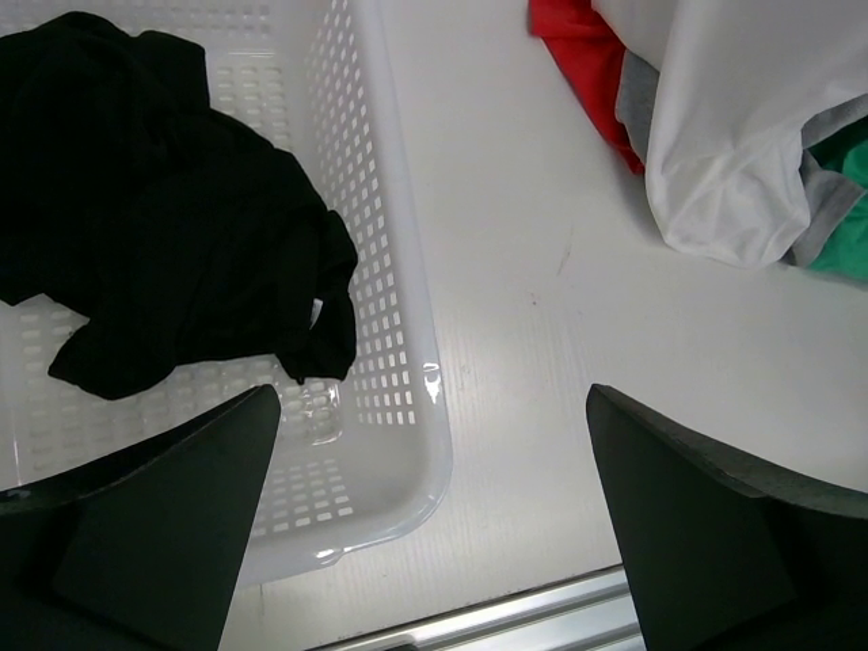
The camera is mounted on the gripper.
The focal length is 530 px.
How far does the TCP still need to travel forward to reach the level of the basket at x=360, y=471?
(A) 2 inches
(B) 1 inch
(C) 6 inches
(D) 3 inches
A
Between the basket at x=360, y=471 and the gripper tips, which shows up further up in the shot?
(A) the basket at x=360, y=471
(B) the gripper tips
B
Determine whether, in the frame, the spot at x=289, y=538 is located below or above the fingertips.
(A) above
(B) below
B
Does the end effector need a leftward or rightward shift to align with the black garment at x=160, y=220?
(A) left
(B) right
A
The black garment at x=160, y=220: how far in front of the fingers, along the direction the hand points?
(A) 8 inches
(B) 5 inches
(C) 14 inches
B
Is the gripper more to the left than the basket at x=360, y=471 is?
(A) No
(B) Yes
A
